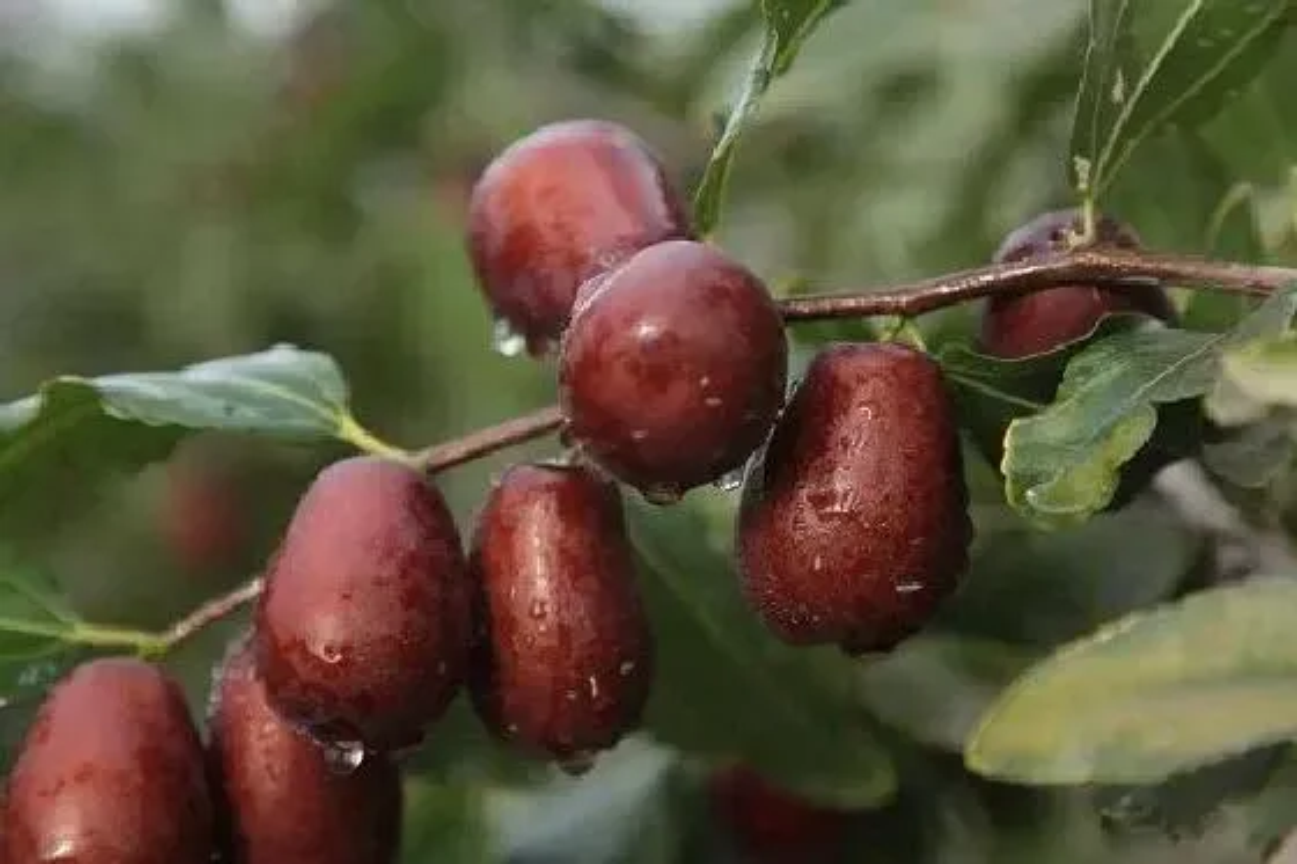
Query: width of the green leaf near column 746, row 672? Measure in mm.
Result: 23 mm
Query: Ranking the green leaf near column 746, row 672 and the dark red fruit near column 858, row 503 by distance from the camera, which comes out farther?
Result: The green leaf
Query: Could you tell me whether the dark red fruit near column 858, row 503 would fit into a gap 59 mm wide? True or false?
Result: True
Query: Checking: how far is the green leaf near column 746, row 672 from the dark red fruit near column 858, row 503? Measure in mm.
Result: 115 mm
